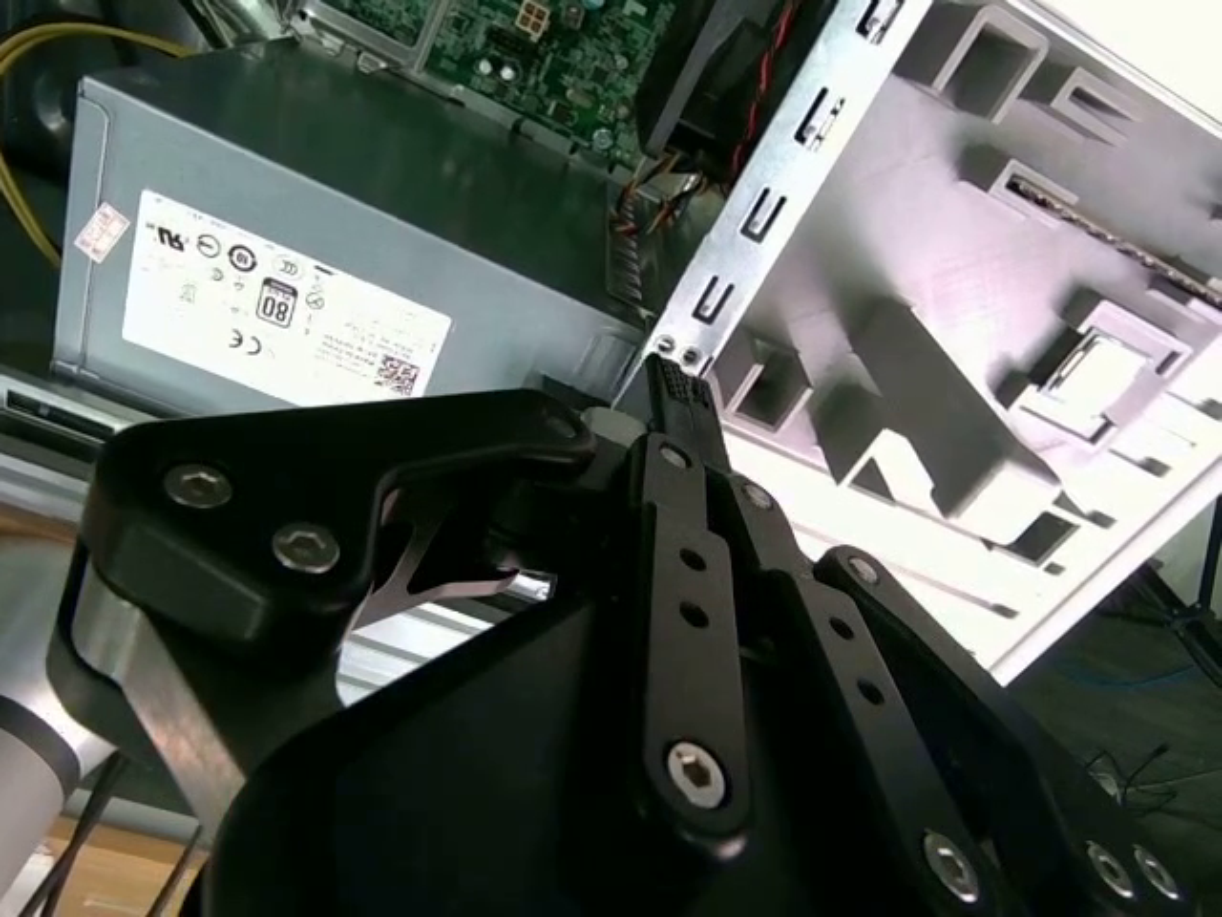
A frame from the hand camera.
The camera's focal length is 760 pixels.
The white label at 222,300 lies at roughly 19.2 cm from the camera.
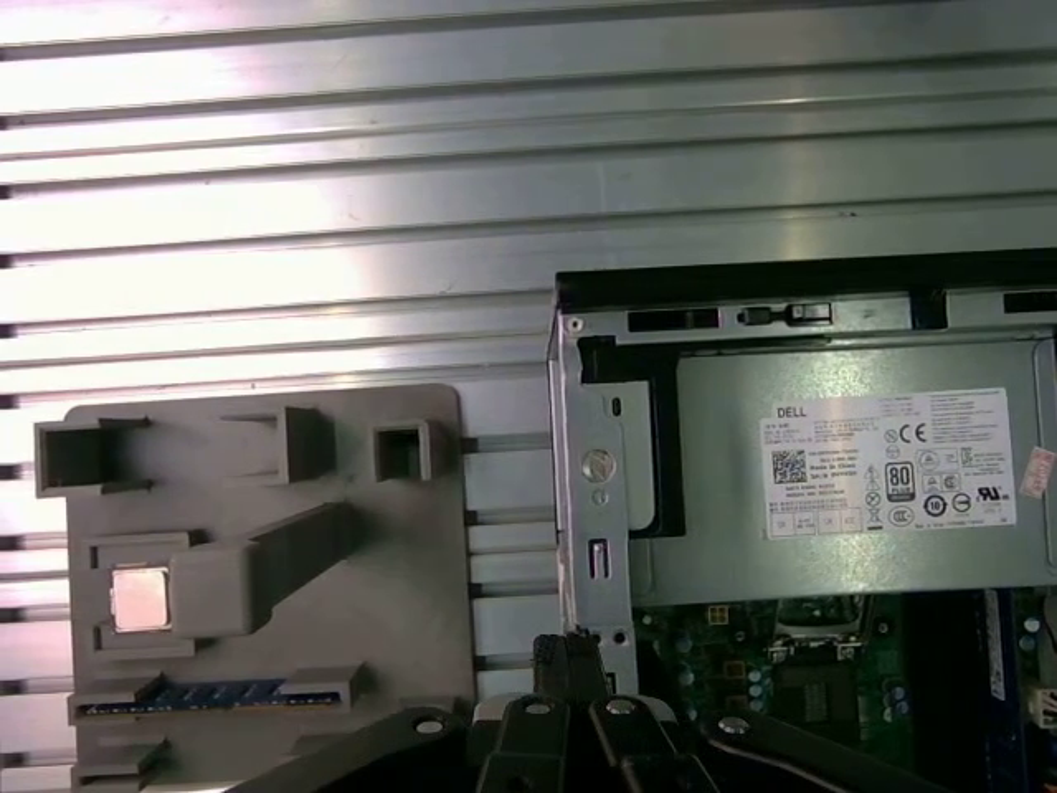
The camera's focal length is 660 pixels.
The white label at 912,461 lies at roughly 20.0 cm from the camera.
